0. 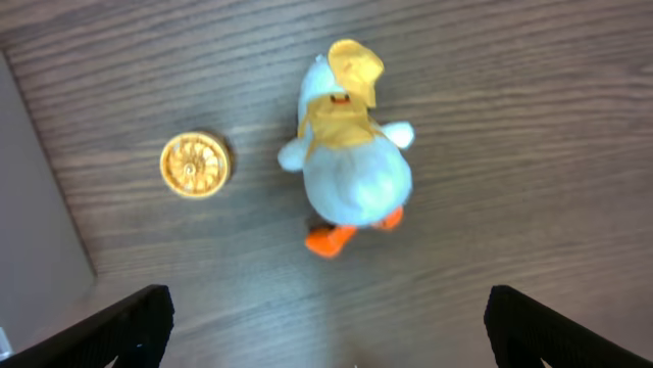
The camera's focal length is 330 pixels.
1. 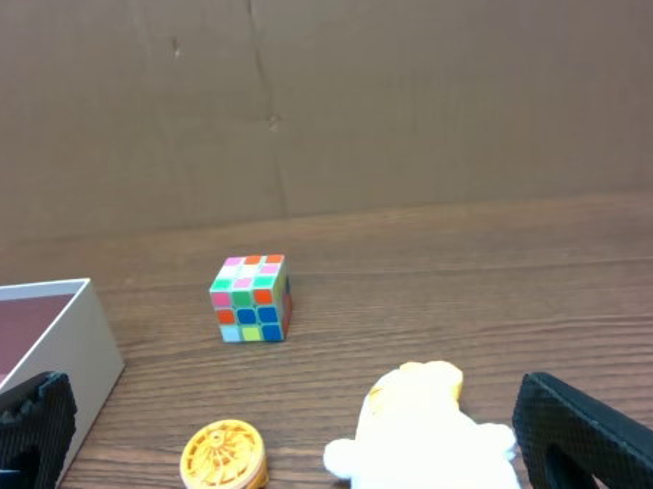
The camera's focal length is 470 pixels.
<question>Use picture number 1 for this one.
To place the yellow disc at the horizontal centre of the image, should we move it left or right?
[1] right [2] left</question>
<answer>[1] right</answer>
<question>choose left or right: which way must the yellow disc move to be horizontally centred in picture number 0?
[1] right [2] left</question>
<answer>[1] right</answer>
